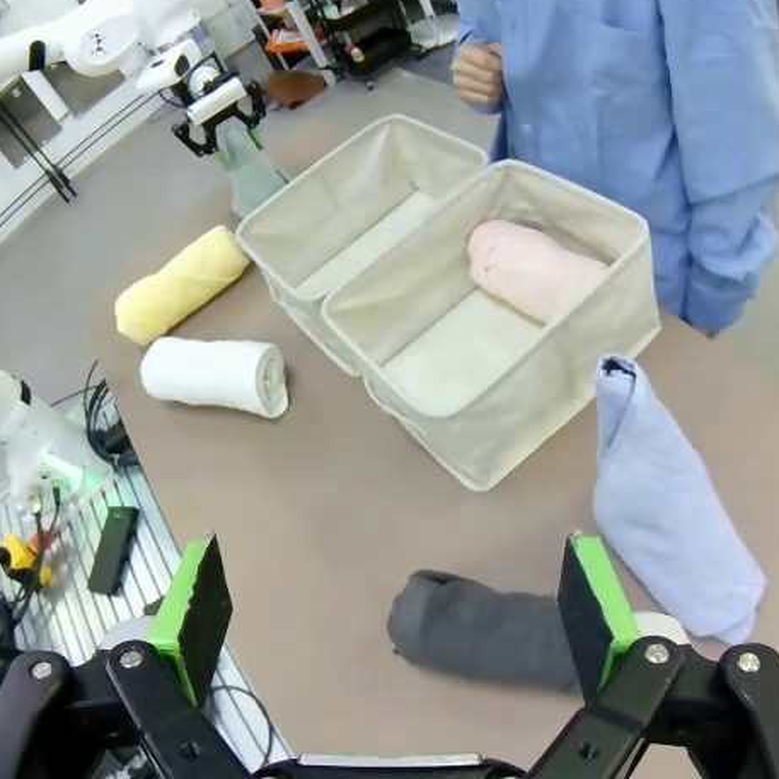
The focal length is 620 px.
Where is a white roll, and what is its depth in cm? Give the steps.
Position in the image: (201, 374)
Edge pixels: (212, 404), (221, 341)
Size in the image = sqrt((221 - 212)^2 + (404 - 341)^2) = 64 px
True size: about 7.9 cm
Distance = focal length * true size / size in the image = 620 * 7.9 / 64 = 76.5 cm
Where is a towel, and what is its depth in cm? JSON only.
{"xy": [517, 259], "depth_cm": 64.3}
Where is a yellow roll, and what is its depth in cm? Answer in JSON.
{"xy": [201, 271], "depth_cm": 89.2}
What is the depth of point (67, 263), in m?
3.140
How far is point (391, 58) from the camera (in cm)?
296.4
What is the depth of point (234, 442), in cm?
76.2
